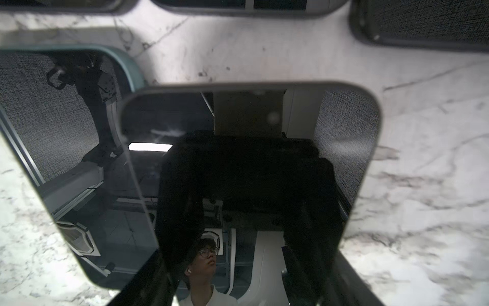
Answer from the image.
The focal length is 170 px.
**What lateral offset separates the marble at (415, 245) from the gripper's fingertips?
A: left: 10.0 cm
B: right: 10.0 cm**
B: right: 10.0 cm

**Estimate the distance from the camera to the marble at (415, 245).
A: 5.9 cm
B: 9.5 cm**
B: 9.5 cm

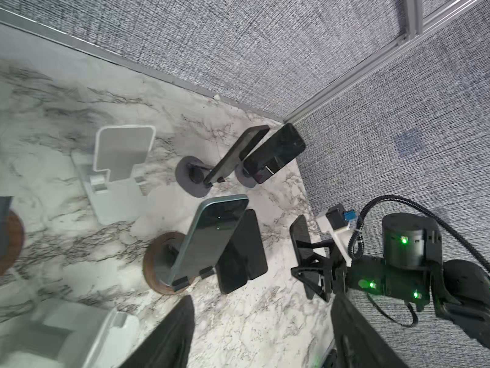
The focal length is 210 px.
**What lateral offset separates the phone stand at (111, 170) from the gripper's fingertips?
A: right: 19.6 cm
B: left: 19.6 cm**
B: left: 19.6 cm

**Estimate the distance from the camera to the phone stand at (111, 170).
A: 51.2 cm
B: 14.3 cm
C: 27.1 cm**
C: 27.1 cm

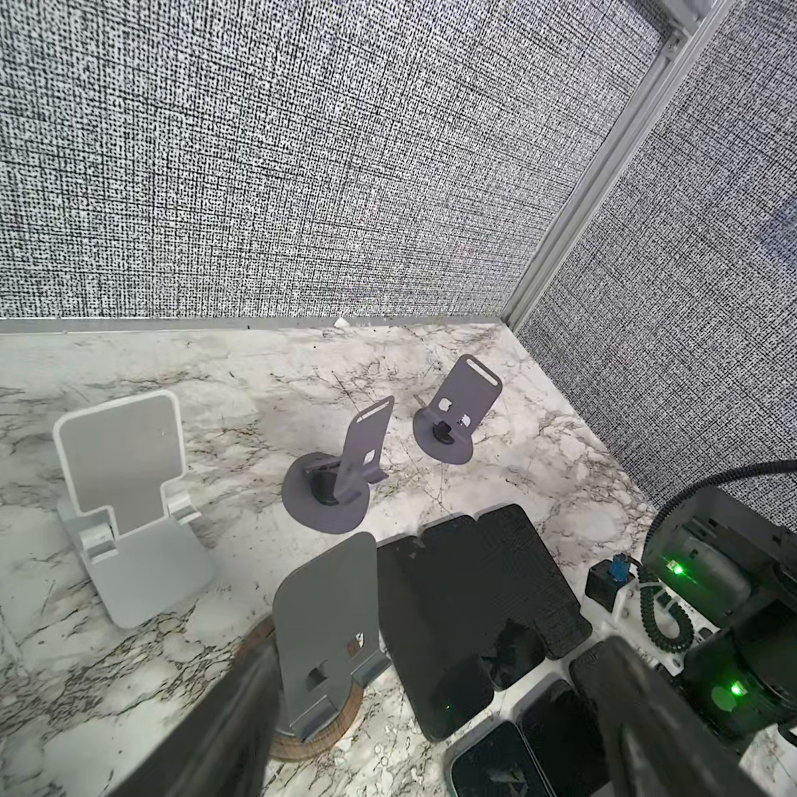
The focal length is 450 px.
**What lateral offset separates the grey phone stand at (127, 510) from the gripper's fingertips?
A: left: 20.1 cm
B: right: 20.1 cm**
A: left: 20.1 cm

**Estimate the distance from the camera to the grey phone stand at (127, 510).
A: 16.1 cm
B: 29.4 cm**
B: 29.4 cm

